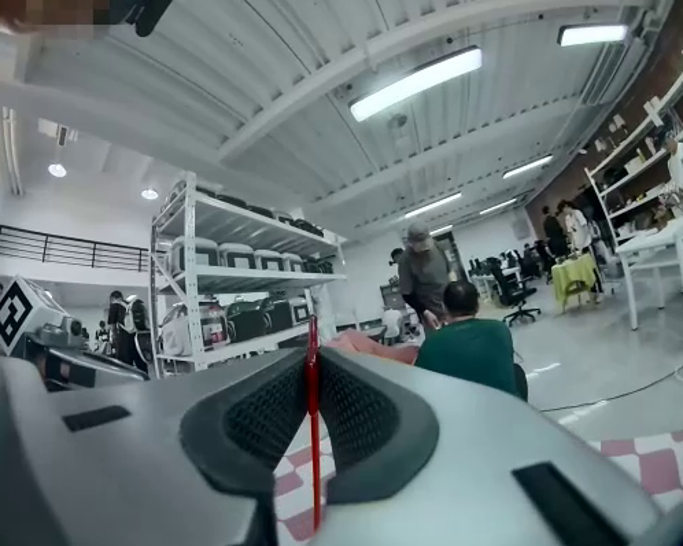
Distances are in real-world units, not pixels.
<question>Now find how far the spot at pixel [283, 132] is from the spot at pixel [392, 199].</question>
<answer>Looks like 3.00 metres.</answer>
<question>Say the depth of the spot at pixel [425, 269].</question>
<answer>The spot at pixel [425, 269] sits about 1.64 metres away.</answer>
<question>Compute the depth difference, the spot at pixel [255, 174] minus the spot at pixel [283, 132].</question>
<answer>0.56 metres, approximately.</answer>
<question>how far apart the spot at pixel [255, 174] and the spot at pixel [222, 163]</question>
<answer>That's roughly 0.66 metres.</answer>
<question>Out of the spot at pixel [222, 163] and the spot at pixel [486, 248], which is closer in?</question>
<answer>The spot at pixel [222, 163] is in front.</answer>
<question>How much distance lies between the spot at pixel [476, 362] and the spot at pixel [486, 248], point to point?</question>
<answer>Somewhere around 5.74 metres.</answer>
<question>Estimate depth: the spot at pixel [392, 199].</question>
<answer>It's about 4.27 metres away.</answer>
